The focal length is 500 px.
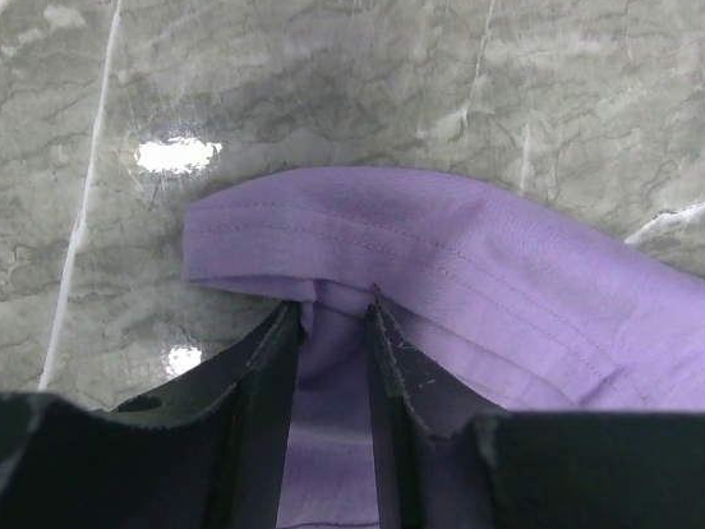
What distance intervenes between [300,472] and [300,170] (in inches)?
3.67

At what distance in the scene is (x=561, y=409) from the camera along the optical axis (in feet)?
0.553

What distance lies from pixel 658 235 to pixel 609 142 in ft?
0.128

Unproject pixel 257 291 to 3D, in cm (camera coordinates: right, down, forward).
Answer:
(-2.8, 0.8, 14.6)

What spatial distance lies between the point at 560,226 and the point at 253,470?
0.114 meters

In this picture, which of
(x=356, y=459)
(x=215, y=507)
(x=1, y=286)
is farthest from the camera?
(x=356, y=459)

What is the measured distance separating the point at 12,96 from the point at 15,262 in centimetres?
4.4

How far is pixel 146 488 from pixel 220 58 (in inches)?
4.48

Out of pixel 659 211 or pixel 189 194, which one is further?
pixel 659 211

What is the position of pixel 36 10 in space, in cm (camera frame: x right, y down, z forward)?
(-7.9, -6.3, 12.2)

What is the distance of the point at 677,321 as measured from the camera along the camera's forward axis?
0.163 meters

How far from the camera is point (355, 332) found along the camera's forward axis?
0.154 meters

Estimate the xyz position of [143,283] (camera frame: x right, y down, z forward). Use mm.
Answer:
(-60, 5, 144)

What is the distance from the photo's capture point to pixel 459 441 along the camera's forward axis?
0.129ft

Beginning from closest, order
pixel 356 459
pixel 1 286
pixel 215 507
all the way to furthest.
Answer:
pixel 215 507 → pixel 1 286 → pixel 356 459

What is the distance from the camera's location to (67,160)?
0.132m

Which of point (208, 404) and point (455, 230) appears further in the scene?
point (455, 230)

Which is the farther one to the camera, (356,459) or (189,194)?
(356,459)

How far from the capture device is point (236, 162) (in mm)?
140

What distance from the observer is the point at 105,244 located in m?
0.139

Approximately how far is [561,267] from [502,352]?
32 millimetres

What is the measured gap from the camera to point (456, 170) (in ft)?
0.501

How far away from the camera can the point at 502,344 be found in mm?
160
